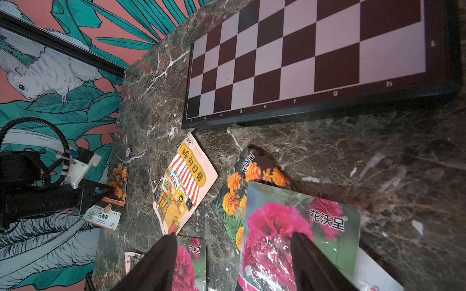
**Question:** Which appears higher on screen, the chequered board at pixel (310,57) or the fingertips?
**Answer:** The chequered board at pixel (310,57).

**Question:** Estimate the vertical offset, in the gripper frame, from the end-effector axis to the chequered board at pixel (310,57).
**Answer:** Up 9.1 cm.

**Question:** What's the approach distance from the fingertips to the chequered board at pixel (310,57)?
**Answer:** About 10.7 cm.

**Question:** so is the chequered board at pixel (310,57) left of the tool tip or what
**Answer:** No.

